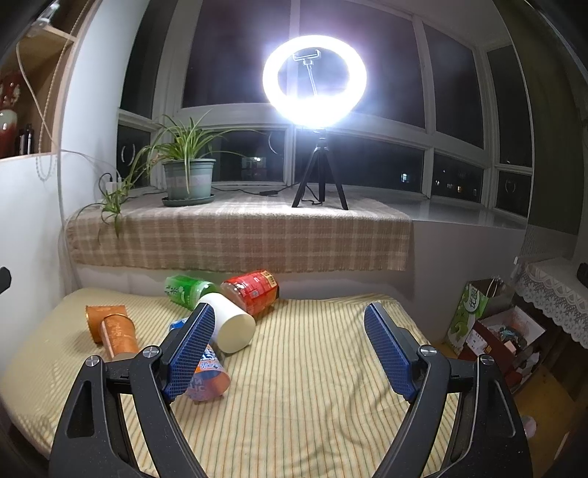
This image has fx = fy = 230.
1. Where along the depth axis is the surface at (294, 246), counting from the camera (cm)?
~46.6cm
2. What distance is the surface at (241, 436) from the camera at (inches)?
~7.3in
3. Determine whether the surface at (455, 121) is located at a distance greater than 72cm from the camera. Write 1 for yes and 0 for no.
1
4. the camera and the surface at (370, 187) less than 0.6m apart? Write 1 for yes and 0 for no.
0
